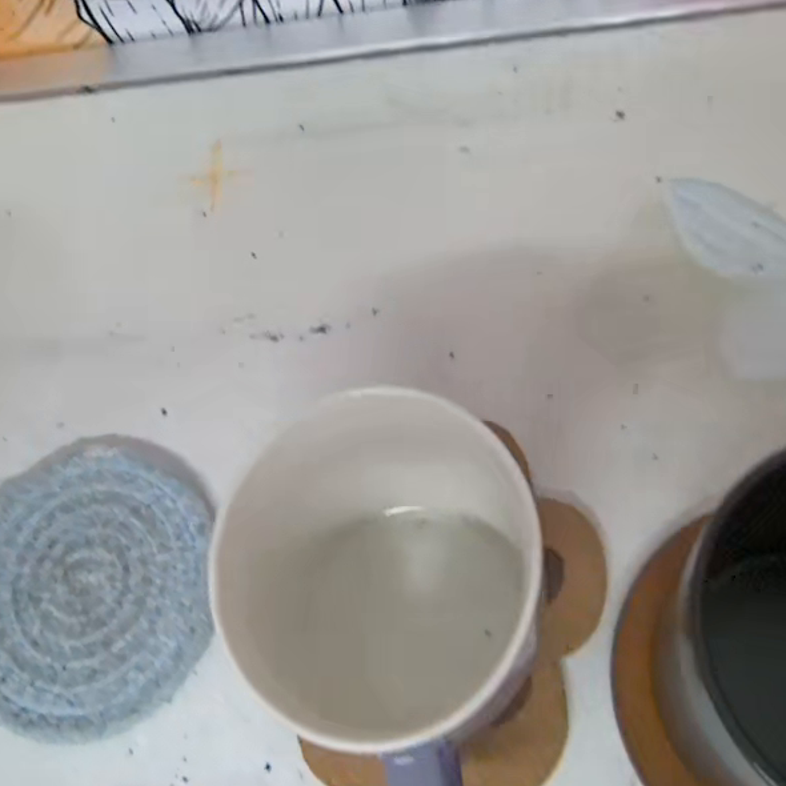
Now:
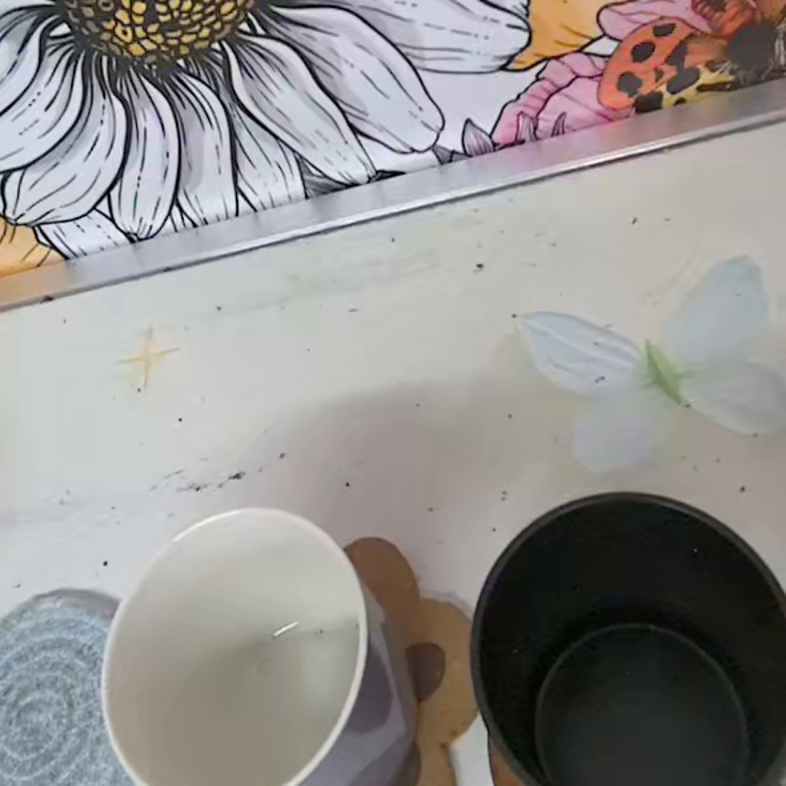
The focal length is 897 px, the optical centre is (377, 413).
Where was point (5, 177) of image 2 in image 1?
out of view
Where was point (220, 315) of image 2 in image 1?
[303, 136]
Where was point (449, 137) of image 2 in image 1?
out of view
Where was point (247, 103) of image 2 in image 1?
out of view
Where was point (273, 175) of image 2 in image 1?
out of view
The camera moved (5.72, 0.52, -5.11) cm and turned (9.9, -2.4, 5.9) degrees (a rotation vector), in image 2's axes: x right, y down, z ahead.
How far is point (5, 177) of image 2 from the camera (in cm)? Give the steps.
Match in image 1: out of view, so can't triangulate
Depth ≈ 49.0 cm
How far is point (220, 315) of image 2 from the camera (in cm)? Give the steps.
Match in image 1: (303, 136)
Lens distortion: small, but non-square pixels can throw off triangulation
Depth ≈ 46.3 cm
